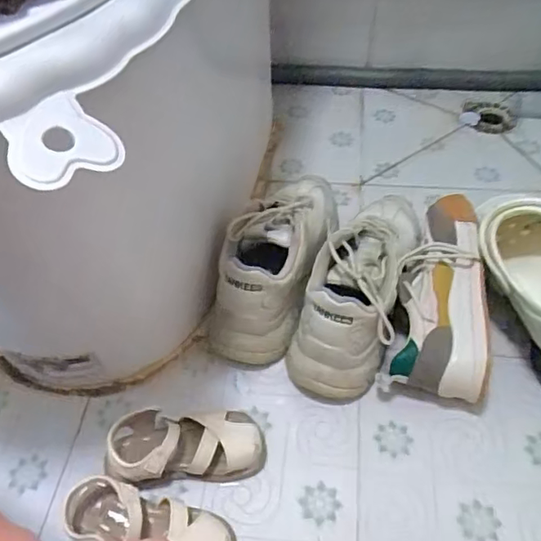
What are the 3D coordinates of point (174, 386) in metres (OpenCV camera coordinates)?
(-0.109, 0.132, 0.640)

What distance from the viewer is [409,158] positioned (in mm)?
895

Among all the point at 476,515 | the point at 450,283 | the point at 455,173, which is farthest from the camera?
the point at 455,173

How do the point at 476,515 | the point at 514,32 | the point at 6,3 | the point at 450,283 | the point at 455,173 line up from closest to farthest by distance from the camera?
the point at 6,3 < the point at 476,515 < the point at 450,283 < the point at 455,173 < the point at 514,32

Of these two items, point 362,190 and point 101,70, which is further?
point 362,190

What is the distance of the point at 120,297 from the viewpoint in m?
0.739

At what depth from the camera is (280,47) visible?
100.9 centimetres

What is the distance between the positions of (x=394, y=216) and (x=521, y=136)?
1.202 feet

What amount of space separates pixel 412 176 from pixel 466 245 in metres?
0.265

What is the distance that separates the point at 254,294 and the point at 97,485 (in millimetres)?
239

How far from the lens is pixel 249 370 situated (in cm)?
64.6

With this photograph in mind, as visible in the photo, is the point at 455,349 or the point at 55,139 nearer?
the point at 55,139

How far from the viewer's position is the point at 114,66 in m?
0.330

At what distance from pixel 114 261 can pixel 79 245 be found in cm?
4.6

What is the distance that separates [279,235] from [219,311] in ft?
0.362

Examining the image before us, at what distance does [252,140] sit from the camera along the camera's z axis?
41.20 inches

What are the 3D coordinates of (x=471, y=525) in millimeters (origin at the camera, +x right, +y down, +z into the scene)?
(188, 238, 525)

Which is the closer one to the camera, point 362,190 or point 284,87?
point 362,190

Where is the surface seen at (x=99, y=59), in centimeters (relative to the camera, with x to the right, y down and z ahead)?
(-9.9, -12.2, 32.5)

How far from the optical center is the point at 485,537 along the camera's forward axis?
51.7 centimetres

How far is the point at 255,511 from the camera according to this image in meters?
0.543

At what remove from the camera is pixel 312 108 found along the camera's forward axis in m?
1.014

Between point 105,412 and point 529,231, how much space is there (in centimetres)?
54.1
